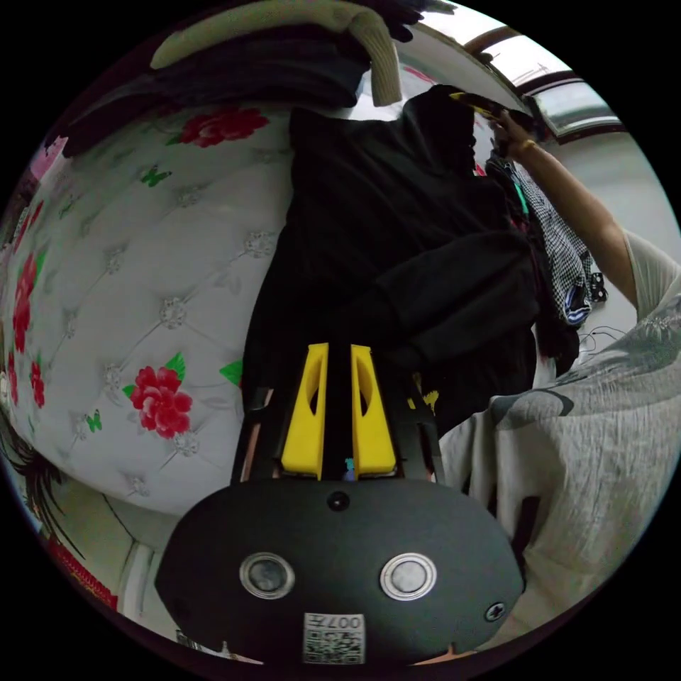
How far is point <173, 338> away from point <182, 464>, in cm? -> 15.6 centimeters
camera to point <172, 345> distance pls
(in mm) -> 177 millimeters
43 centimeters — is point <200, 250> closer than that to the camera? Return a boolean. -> true
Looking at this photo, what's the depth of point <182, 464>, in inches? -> 6.7 inches
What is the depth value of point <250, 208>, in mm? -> 201 millimeters
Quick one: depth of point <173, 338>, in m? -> 0.177 meters
